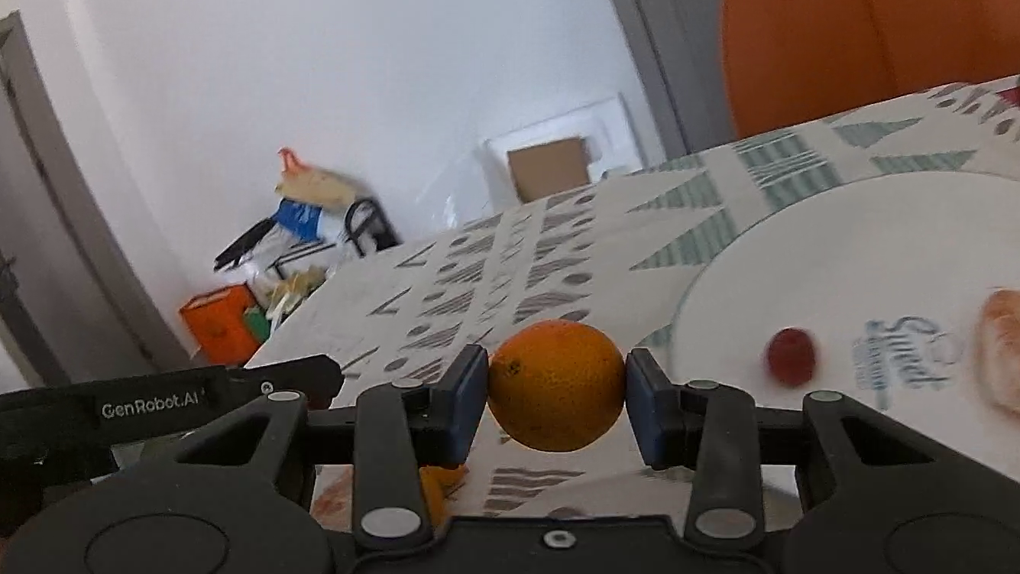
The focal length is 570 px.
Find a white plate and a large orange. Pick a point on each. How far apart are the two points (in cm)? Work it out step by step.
White plate: at (910, 253), depth ≈ 24.7 cm
Large orange: at (553, 377), depth ≈ 12.4 cm
Difference in the image plane ≈ 17.8 cm
Depth difference = 24.7 - 12.4 = 12.3 cm
Distance = √(difference in the image plane² + depth difference²) = √(17.8² + 12.3²) = 21.6 cm
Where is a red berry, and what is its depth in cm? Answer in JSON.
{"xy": [791, 350], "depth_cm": 22.2}
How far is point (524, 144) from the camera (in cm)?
178.4
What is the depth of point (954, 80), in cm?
61.1
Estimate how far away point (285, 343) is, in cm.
48.4
